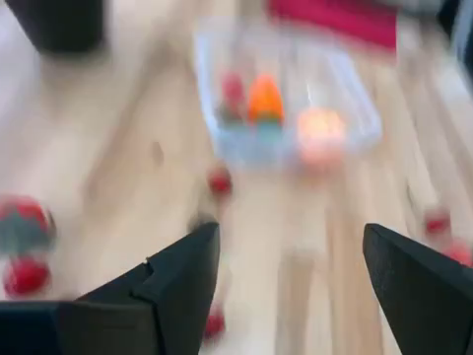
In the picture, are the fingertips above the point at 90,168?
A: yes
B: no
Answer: B: no
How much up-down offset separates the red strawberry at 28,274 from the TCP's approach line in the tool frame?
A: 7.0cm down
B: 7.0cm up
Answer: A: 7.0cm down
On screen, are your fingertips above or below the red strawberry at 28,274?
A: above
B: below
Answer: A: above
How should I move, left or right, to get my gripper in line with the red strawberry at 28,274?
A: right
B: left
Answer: B: left
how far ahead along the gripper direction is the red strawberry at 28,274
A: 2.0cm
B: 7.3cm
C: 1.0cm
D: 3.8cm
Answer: B: 7.3cm
